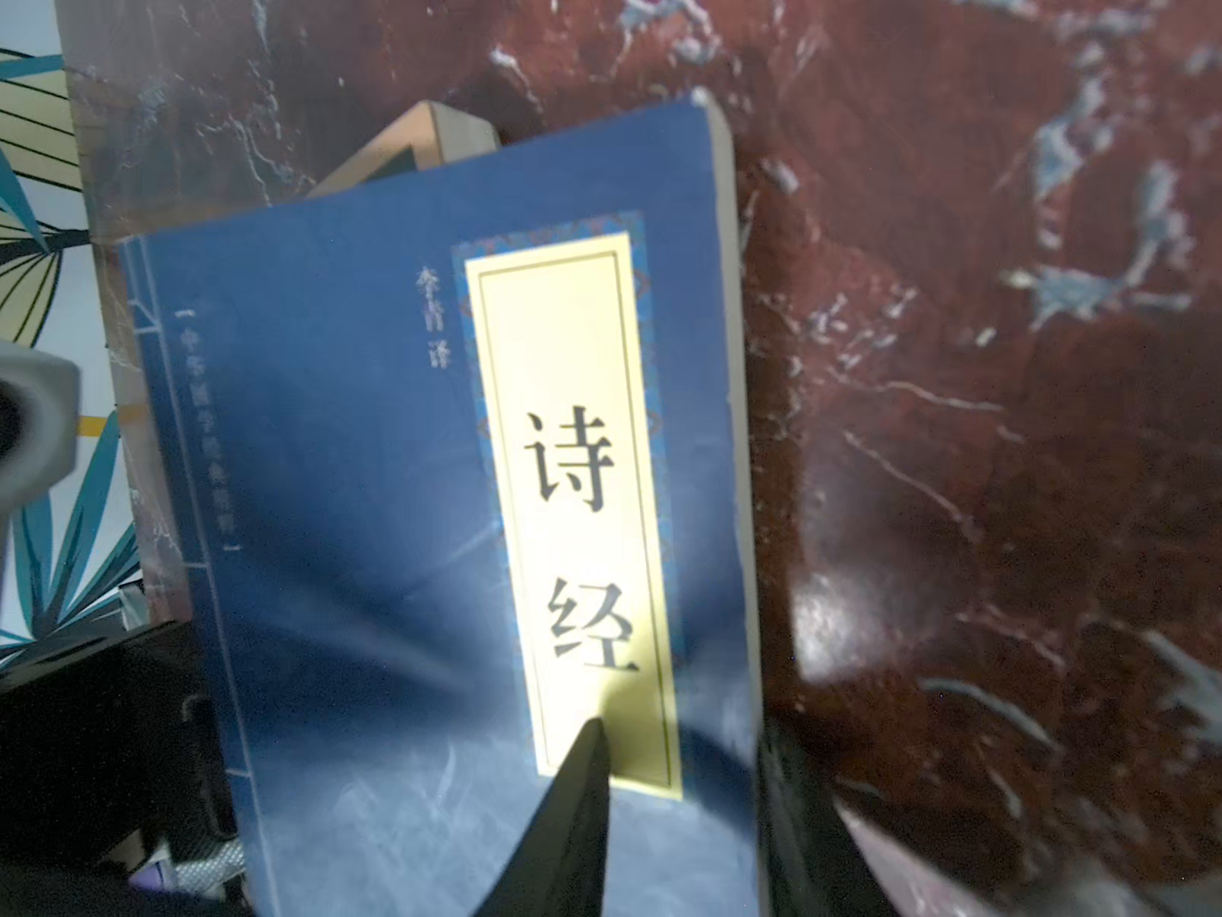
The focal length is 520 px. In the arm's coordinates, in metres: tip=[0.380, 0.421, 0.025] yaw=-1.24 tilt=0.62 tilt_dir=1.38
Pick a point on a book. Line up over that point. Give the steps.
Book: at (443, 361)
Where the gripper would land: (684, 744)
Error right in the picture ≈ -0.041 m
Error up in the picture ≈ 0.065 m
Picture right, in the arm's axes = (cos(yaw), sin(yaw)) = (cos(-1.24), sin(-1.24)) = (0.325, -0.946)
Picture up, in the arm's axes = (-sin(yaw), cos(yaw)) = (0.946, 0.325)
Move = error right × picture right + error up × picture up = -0.041 × (0.325, -0.946) + 0.065 × (0.946, 0.325) = (0.048, 0.060) m
Target = tip + move = (0.380, 0.421) + (0.048, 0.060) = (0.428, 0.481) m
Length of the move = √(0.048² + 0.060²) = 0.077 m
Already lined up (within 0.02 m)? 0.077 ≥ 0.02, so no
